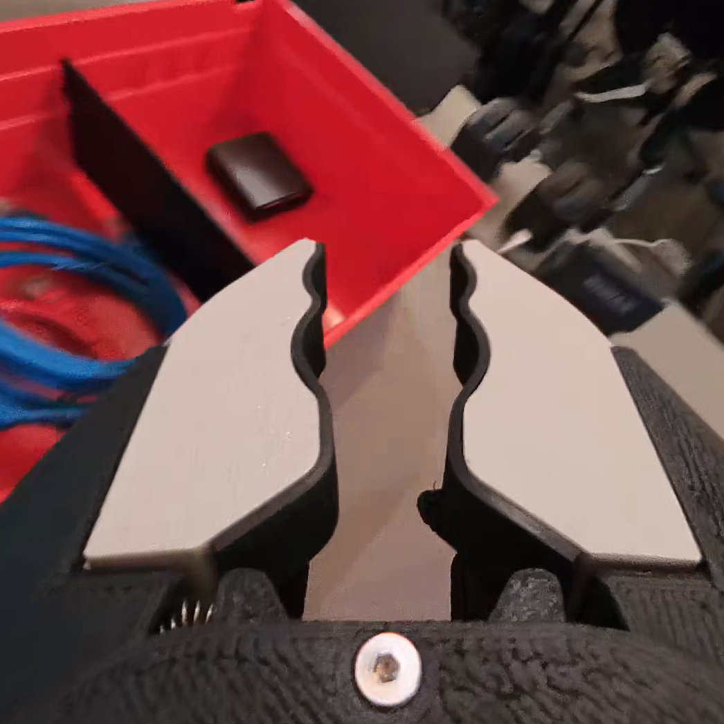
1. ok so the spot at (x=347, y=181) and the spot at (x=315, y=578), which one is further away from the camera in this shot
the spot at (x=347, y=181)
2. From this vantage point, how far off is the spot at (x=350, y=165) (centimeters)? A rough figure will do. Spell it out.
thirty-eight centimetres
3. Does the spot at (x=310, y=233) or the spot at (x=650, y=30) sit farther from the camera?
the spot at (x=650, y=30)
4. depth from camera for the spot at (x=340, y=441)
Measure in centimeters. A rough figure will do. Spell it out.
thirty-four centimetres
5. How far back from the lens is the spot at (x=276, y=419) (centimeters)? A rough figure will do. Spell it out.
eight centimetres
